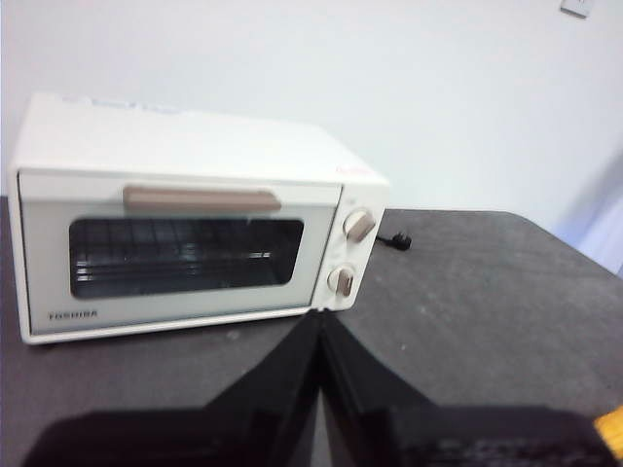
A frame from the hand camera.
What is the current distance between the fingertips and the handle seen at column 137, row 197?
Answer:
28.3 cm
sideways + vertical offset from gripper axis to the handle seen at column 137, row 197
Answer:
left by 14.7 cm / down by 2.6 cm
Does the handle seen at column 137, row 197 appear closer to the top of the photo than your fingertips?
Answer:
yes
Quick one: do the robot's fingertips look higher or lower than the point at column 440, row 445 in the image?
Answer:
higher
